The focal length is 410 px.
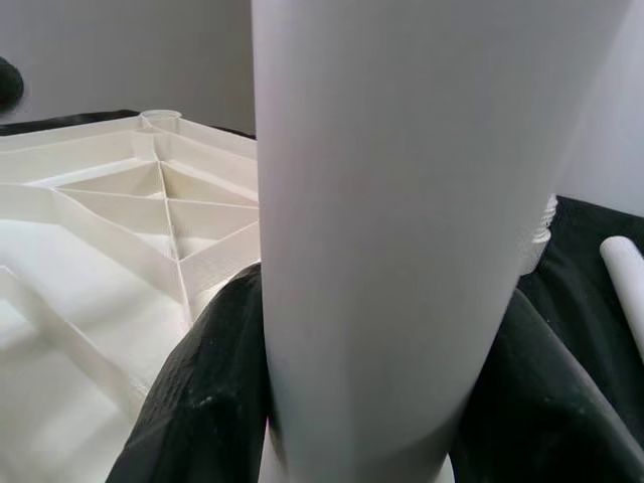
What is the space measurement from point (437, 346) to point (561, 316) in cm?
32.1

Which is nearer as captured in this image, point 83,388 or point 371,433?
point 371,433

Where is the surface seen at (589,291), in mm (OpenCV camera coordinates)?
(234, 48, 354)

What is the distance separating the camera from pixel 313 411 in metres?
0.06

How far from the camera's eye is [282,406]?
6.5 cm

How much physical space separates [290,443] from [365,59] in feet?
0.19

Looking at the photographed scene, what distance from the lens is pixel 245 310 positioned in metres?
0.07

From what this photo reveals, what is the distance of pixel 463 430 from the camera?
6.3 cm

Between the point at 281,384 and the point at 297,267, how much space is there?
2.1cm

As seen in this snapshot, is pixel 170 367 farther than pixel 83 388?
No

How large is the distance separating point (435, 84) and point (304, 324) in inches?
1.37

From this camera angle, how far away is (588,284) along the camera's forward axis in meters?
0.36

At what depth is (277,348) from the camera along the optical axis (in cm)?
6.2

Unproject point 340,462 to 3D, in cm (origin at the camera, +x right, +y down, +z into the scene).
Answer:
(0.3, 3.5, 6.3)

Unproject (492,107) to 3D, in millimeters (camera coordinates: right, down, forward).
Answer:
(20, -15, 47)

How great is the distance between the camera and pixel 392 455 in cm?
6.1

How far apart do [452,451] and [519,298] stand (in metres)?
0.03

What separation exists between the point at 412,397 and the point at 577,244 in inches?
18.25

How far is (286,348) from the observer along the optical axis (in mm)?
60

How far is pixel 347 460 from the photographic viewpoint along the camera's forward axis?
6.2 centimetres
